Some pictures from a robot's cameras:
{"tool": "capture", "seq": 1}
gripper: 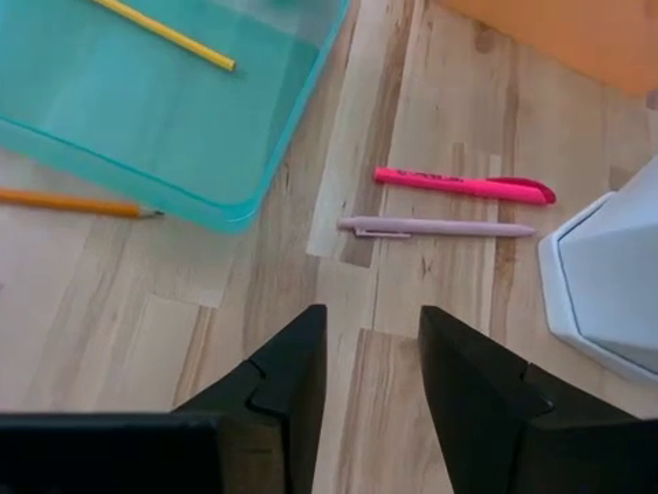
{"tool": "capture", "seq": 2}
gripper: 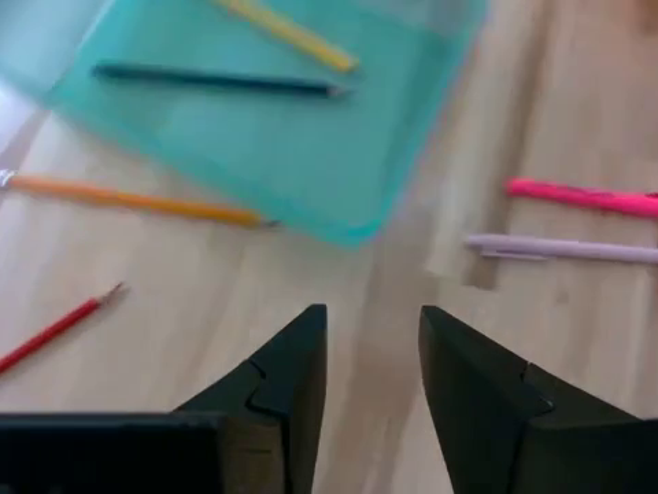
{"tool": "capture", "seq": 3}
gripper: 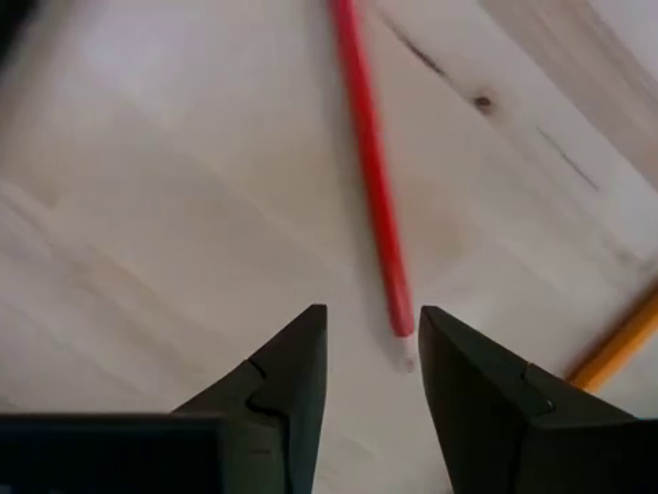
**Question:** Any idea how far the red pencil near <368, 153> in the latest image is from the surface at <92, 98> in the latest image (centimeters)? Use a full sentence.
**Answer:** The red pencil near <368, 153> in the latest image and the surface at <92, 98> in the latest image sit about 8.6 cm from each other.

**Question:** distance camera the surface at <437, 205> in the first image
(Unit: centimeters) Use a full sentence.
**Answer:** The photo places the surface at <437, 205> in the first image at a depth of 31.9 cm.

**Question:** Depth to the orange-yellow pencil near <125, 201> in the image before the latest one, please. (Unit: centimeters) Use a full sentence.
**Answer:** The distance from the camera to the orange-yellow pencil near <125, 201> in the image before the latest one is 28.2 cm.

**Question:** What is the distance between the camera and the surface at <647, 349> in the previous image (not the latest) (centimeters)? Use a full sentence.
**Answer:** Measured from the camera, the surface at <647, 349> in the previous image (not the latest) is 25.3 cm away.

